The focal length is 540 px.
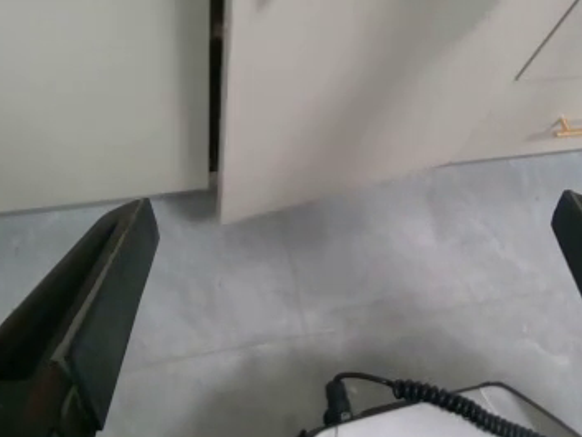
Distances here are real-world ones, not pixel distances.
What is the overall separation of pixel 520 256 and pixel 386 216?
25.4 centimetres

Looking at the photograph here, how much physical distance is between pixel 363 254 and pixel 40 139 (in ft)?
1.70

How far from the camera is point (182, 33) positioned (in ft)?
1.59

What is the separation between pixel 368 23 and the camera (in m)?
0.51

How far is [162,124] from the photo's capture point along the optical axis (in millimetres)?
603

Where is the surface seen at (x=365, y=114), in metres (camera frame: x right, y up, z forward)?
(0.090, 0.125, 0.652)

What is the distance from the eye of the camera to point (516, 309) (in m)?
0.90

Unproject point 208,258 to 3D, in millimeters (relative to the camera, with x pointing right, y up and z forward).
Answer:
(-128, -62, 853)

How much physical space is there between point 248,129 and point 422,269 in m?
0.44

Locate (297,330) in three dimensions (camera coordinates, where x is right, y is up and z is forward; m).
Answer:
(0.011, -0.173, 0.829)

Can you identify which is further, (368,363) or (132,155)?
(368,363)

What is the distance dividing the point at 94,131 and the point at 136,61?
11.8 centimetres

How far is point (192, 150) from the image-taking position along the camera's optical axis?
66.4 cm

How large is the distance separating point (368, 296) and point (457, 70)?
1.292 feet

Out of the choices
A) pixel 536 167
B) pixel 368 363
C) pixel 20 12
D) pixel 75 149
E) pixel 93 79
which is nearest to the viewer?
pixel 20 12

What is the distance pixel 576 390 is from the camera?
848mm

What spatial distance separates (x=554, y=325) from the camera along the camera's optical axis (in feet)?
2.94

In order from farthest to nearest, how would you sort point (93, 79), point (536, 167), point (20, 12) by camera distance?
1. point (536, 167)
2. point (93, 79)
3. point (20, 12)

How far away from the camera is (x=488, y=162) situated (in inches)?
39.46

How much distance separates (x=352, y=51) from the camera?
54.2 cm

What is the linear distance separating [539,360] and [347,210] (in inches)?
16.03

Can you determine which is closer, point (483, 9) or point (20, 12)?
point (20, 12)

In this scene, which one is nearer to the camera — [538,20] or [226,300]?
[538,20]
